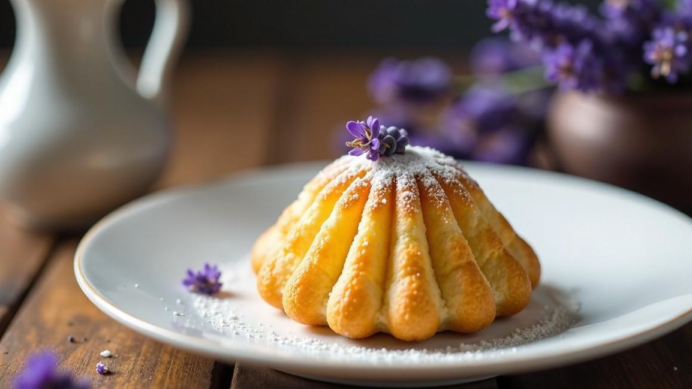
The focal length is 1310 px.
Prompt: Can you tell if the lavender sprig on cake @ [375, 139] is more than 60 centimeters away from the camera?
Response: nope

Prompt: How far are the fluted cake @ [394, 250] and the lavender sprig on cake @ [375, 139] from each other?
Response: 3.6 centimeters

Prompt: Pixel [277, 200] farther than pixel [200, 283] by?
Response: 8.0 centimeters

